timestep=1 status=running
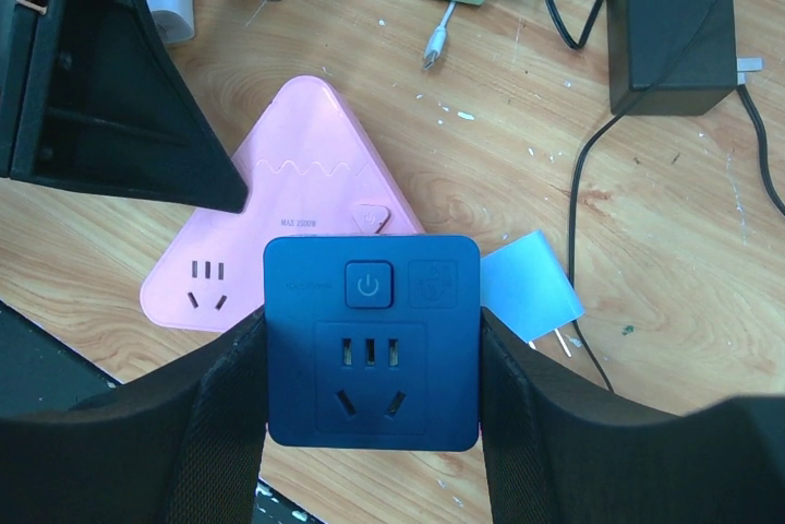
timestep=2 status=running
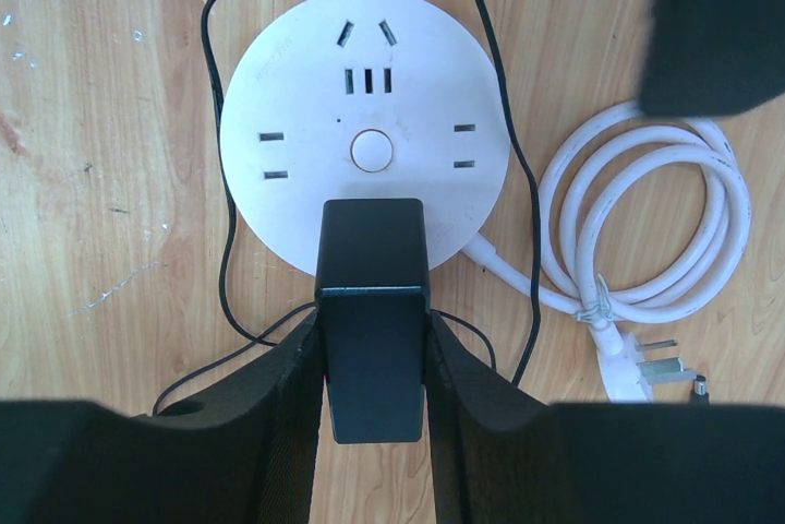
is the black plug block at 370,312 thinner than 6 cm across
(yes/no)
yes

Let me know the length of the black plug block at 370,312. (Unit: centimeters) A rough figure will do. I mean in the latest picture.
8 cm

